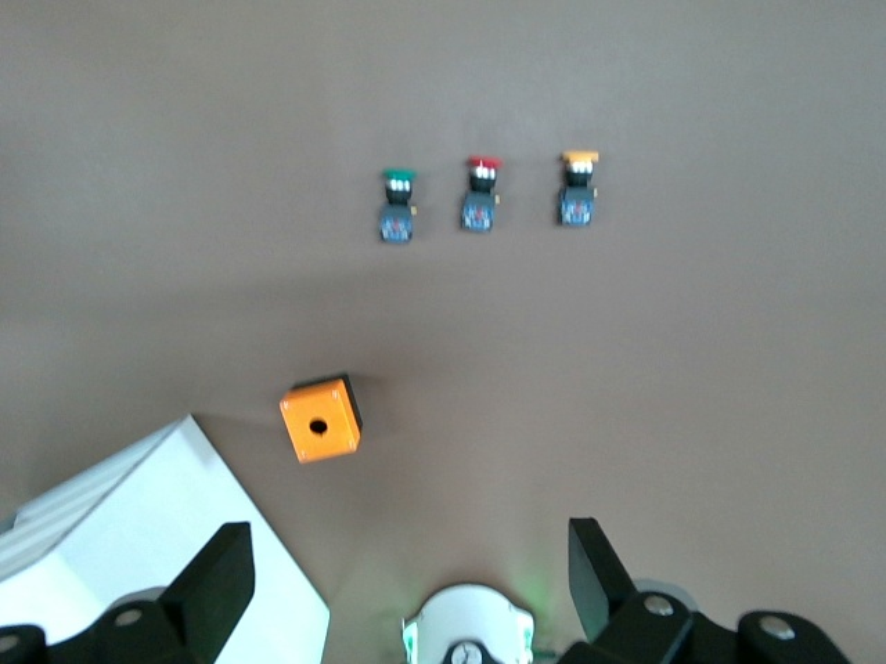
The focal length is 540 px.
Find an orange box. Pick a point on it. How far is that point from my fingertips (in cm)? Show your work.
Where the fingertips would meet: at (410, 529), depth: about 16.4 cm
Orange box: at (321, 415), depth: about 61.9 cm
Ahead = object depth - fingertip depth = 61.9 - 16.4 = 45.5 cm
Right of the fingertips: about -13.3 cm
Down from the fingertips: about 3.5 cm
Straight-line distance = sqrt(ahead^2 + right^2 + down^2) = sqrt(45.5^2 + (-13.3)^2 + 3.5^2) = 47.5 cm
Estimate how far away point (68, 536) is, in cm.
43.5
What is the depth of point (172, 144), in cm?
59.6
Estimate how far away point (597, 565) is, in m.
0.123
